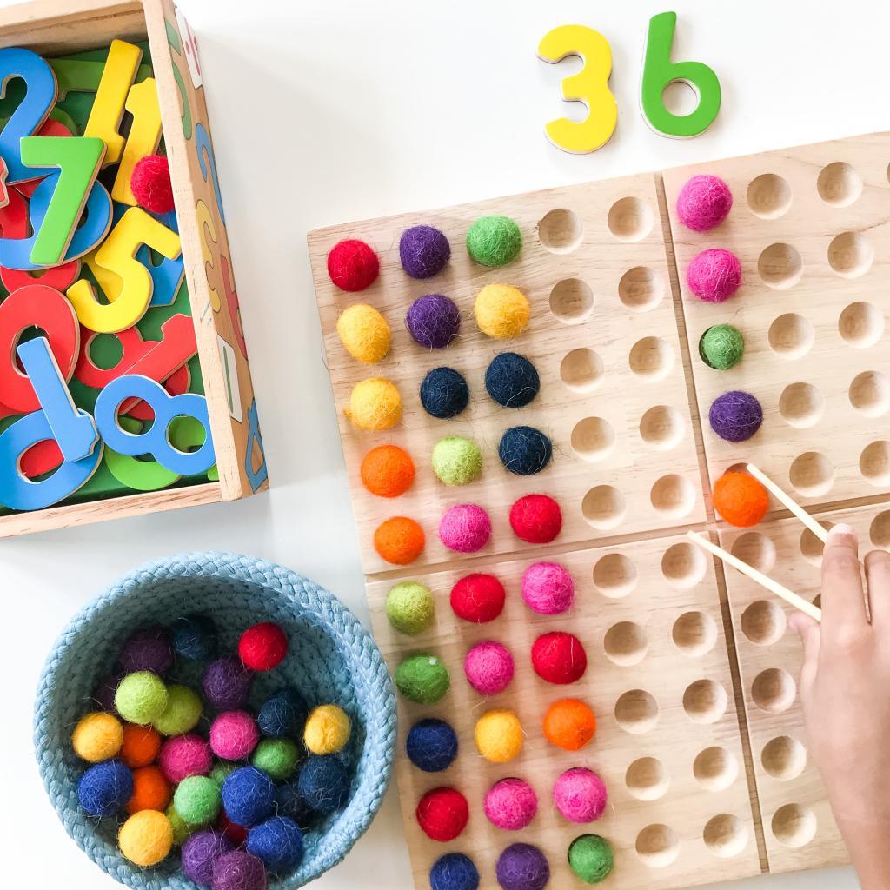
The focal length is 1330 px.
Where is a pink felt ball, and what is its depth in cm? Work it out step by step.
Pixel: (704, 202)
Edge pixels: (683, 224), (724, 182)
Size in pixels = sqrt((724 - 683)^2 + (224 - 182)^2) = 59 px
Physical size: about 2.0 cm
Distance = focal length * physical size / size in pixels = 1330 * 2.0 / 59 = 45.1 cm
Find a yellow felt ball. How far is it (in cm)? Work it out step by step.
Pixel: (364, 333)
Edge pixels: (349, 306), (378, 361)
Size in pixels = sqrt((378 - 349)^2 + (361 - 306)^2) = 62 px
Physical size: about 2.1 cm
Distance = focal length * physical size / size in pixels = 1330 * 2.1 / 62 = 45.0 cm
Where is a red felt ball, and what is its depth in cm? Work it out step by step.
Pixel: (152, 183)
Edge pixels: (147, 155), (158, 213)
Size in pixels = sqrt((158 - 147)^2 + (213 - 155)^2) = 59 px
Physical size: about 2.0 cm
Distance = focal length * physical size / size in pixels = 1330 * 2.0 / 59 = 45.1 cm
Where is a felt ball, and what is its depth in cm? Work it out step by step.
Pixel: (324, 783)
Edge pixels: (319, 754), (329, 812)
Size in pixels = sqrt((329 - 319)^2 + (812 - 754)^2) = 59 px
Physical size: about 2.0 cm
Distance = focal length * physical size / size in pixels = 1330 * 2.0 / 59 = 45.1 cm
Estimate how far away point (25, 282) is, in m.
0.459
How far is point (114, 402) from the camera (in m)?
0.457
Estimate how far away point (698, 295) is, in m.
0.465
